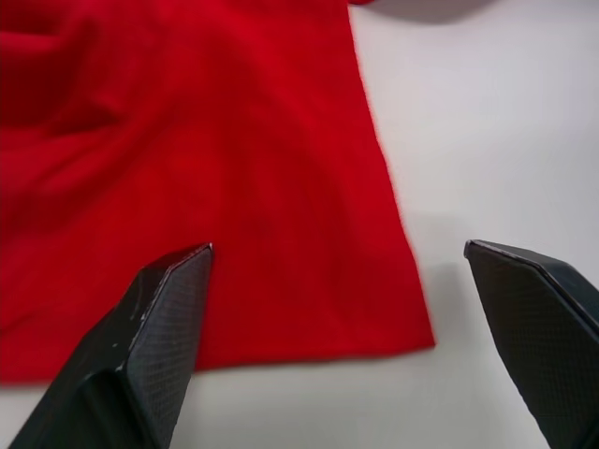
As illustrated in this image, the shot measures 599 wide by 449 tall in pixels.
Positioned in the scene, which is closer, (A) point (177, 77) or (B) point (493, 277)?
(B) point (493, 277)

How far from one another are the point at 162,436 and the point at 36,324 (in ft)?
0.160

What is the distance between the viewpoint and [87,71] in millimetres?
116

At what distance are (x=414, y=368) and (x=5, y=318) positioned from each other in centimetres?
10.4

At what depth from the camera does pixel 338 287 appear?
10.0cm

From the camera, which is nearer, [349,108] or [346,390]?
[346,390]

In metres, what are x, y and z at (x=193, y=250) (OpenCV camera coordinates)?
(-0.024, 0.006, 0.085)

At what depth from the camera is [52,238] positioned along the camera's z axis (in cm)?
10.4

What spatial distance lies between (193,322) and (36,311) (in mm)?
43

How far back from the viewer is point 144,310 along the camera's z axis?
0.204ft

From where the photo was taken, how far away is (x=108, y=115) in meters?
0.115

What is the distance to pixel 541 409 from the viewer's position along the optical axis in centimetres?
7.1

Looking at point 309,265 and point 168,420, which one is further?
point 309,265

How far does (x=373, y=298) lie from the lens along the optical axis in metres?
0.098

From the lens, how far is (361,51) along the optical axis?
13.6 cm

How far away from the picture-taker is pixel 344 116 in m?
0.126

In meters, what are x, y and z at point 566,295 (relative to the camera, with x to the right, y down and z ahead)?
(0.047, 0.013, 0.064)

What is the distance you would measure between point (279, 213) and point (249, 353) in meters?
0.039

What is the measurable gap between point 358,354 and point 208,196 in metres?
0.060

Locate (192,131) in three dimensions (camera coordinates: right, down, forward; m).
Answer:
(-0.035, -0.030, 0.120)

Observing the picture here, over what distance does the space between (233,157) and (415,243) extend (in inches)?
2.39
